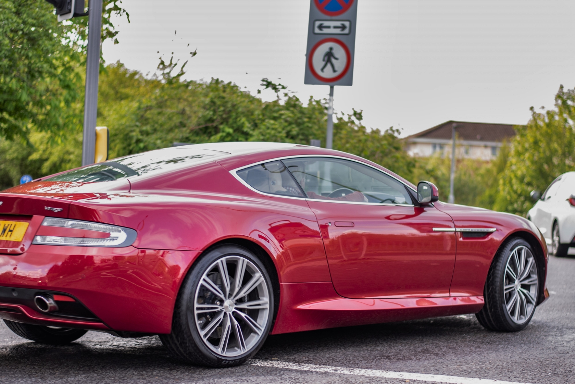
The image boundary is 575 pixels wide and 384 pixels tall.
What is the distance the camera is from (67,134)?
766 inches

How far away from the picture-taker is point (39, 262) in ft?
13.9

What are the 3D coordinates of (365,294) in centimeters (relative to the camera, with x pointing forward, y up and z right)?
(537, -66, 50)

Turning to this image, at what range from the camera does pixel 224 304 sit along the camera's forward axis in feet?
15.2

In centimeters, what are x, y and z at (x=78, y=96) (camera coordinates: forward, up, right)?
(1806, 206, -450)

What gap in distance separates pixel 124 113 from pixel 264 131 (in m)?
3.36

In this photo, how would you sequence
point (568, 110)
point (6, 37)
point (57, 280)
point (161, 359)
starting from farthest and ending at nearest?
point (568, 110) → point (6, 37) → point (161, 359) → point (57, 280)

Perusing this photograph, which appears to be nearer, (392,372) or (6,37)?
(392,372)

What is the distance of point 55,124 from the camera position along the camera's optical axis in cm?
1767

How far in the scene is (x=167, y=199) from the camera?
14.8 ft

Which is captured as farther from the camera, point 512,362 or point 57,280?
point 512,362

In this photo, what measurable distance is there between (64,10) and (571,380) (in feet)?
18.0

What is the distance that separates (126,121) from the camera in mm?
15547

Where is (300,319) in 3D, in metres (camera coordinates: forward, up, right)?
(5.03, -0.77, 0.08)

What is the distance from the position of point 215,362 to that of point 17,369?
3.69ft

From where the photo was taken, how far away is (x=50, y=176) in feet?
17.1

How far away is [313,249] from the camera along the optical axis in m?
5.06

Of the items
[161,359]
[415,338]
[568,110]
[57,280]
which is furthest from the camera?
[568,110]

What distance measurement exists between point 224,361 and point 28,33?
11.3 m

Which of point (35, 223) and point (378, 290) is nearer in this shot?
point (35, 223)

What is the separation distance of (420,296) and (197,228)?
1.97m

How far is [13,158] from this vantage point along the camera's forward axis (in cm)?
3727

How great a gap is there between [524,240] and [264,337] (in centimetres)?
266
